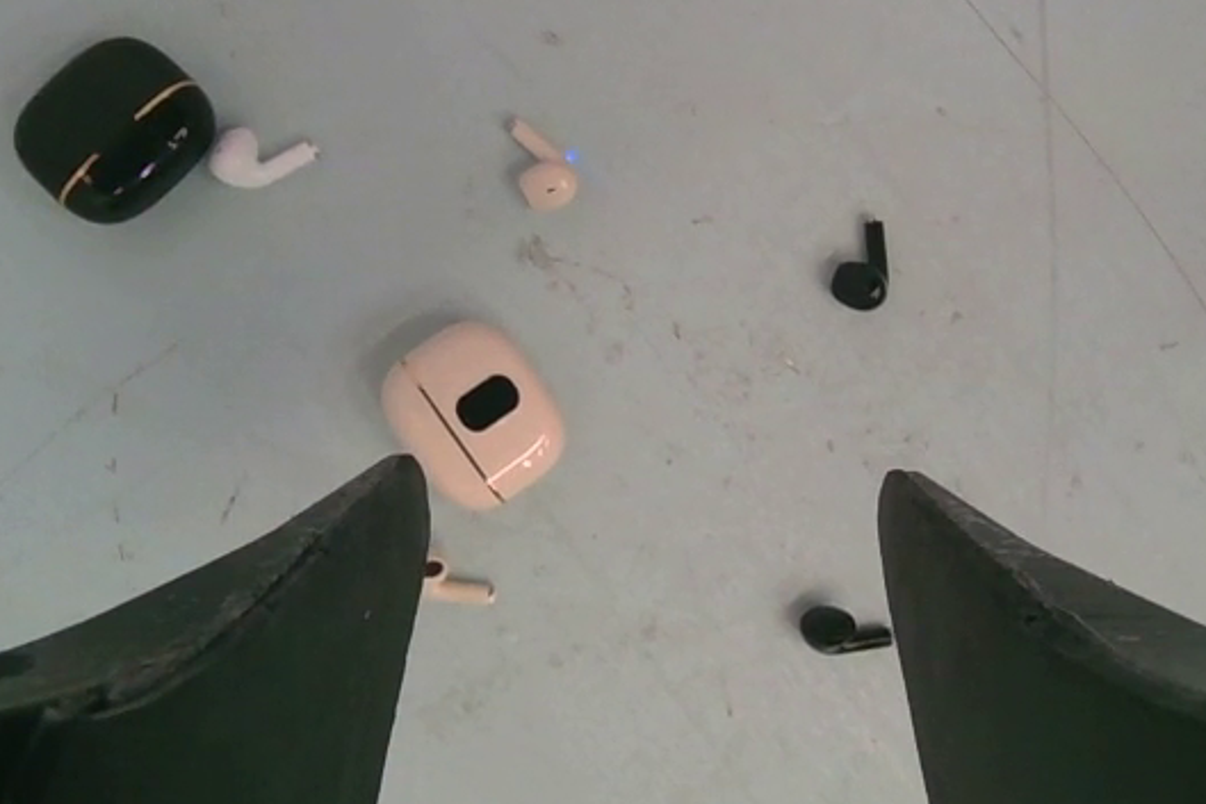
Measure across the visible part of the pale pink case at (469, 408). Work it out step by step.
Actual size ≈ 5.2 cm
Opposite edges: (424, 345), (526, 488)
Size in pixels = √((526 − 424)² + (488 − 345)²) = 176 px
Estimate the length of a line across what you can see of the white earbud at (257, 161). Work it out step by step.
Actual size ≈ 2.5 cm
Opposite edges: (212, 151), (296, 170)
Size in pixels = √((296 − 212)² + (170 − 151)²) = 86 px
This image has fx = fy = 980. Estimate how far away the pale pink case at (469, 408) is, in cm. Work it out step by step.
Distance = focal length × actual size ÷ size in pixels = 980 × 5.2 ÷ 176 = 29.0 cm
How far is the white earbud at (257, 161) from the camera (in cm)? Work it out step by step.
Distance = focal length × actual size ÷ size in pixels = 980 × 2.5 ÷ 86 = 28.5 cm
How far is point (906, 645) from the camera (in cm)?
13.4
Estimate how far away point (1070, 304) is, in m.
0.33
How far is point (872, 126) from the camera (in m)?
0.33
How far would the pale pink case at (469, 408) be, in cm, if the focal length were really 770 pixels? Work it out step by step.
Distance = focal length × actual size ÷ size in pixels = 770 × 5.2 ÷ 176 = 22.8 cm
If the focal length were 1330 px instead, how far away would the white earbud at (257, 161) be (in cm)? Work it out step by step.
Distance = focal length × actual size ÷ size in pixels = 1330 × 2.5 ÷ 86 = 38.7 cm
